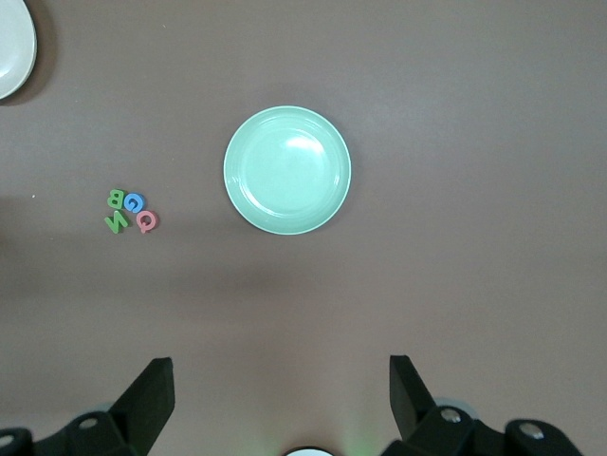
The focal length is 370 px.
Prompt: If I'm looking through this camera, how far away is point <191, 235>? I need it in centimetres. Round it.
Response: 62 centimetres

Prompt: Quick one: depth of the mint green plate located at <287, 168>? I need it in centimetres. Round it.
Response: 59 centimetres

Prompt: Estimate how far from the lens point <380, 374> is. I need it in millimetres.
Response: 657 millimetres

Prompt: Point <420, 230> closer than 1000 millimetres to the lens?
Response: yes

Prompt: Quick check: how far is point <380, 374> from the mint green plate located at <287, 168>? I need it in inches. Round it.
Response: 16 inches

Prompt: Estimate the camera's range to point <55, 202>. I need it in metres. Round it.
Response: 0.61 metres

